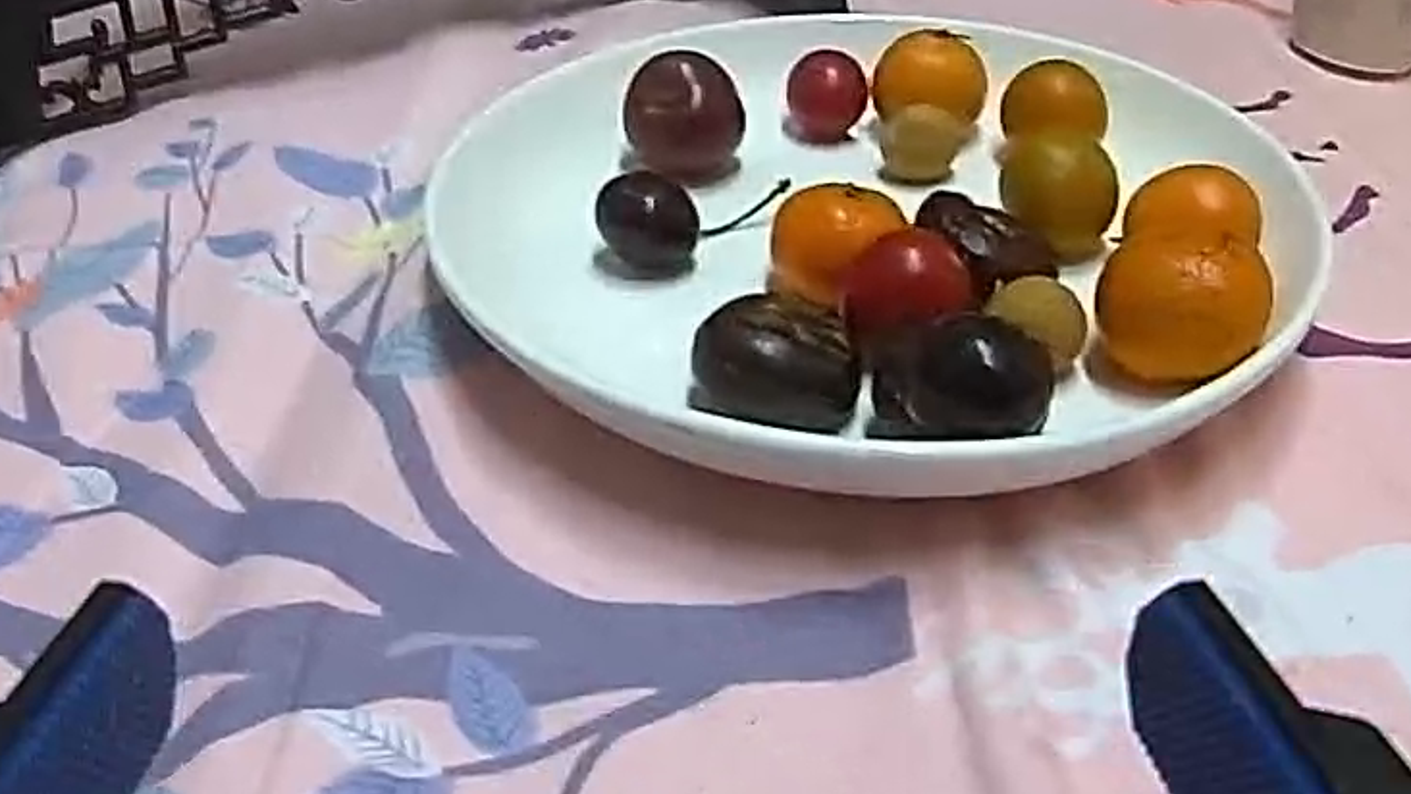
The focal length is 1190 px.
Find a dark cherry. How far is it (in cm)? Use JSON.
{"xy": [683, 110], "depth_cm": 37.2}
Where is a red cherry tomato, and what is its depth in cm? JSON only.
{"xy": [897, 286], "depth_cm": 27.8}
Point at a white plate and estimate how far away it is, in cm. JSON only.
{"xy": [523, 164], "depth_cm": 37.1}
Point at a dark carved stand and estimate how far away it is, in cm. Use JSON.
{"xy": [62, 33], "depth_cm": 46.1}
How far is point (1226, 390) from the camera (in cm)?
23.1
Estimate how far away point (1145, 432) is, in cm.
22.4
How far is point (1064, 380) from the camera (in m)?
0.286
